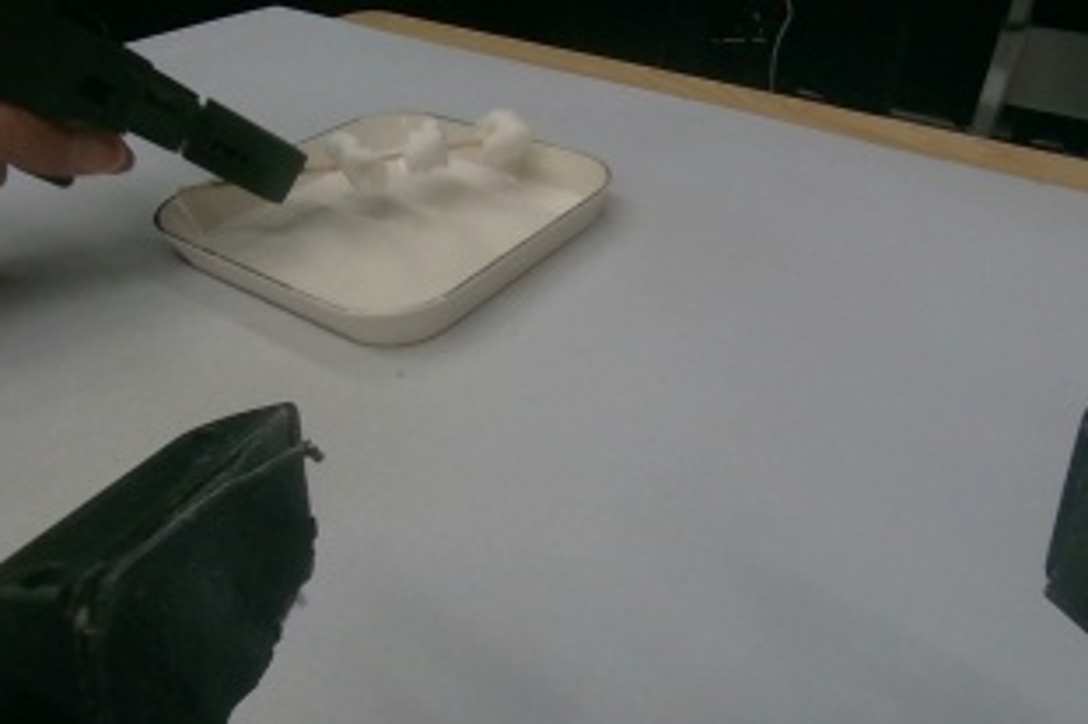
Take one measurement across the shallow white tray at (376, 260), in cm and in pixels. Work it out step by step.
Actual size ≈ 14.3 cm
Edges: (215, 274), (583, 228)
Size in the image = √((583 − 215)² + (274 − 228)²) = 371 px
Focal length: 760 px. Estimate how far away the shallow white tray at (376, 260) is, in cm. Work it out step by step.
Depth = focal length × actual size / size in the image = 760 × 14.3 / 371 = 29.3 cm
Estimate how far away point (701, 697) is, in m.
0.167
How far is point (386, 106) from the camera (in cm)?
45.1
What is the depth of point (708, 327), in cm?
27.6
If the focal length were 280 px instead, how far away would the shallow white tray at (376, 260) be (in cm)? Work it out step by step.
Depth = focal length × actual size / size in the image = 280 × 14.3 / 371 = 10.8 cm
